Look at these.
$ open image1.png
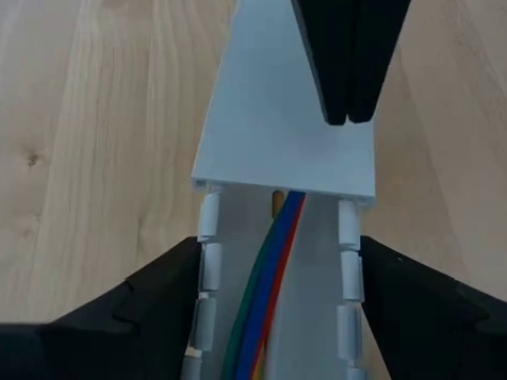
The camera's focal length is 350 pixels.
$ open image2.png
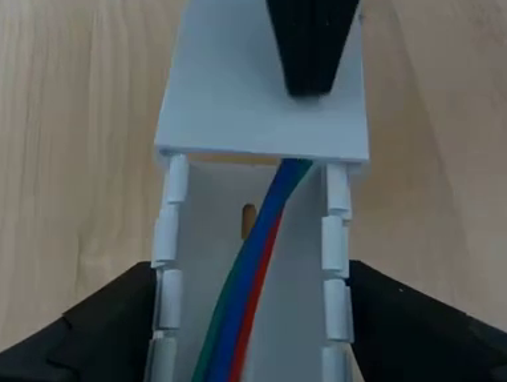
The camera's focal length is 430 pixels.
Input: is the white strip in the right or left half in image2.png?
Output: left
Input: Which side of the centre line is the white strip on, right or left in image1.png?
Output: right
